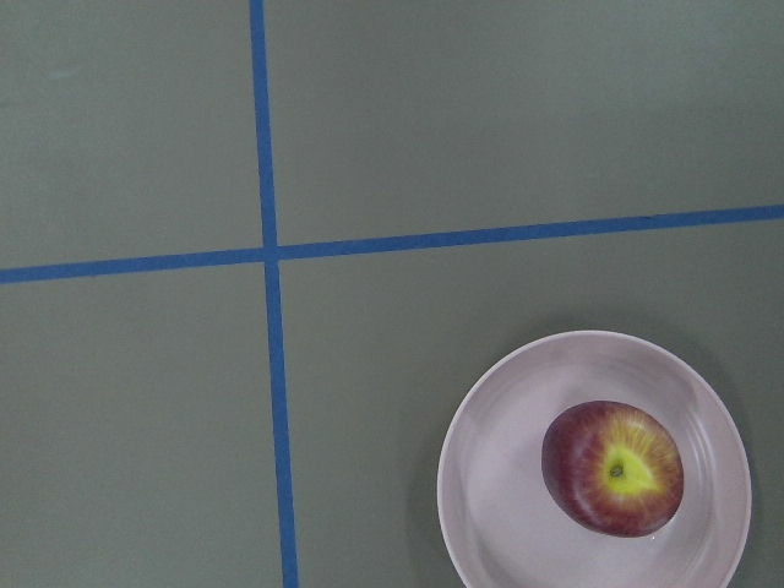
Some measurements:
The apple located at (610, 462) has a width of 3 in.
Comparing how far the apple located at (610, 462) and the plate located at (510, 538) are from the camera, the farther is the plate.
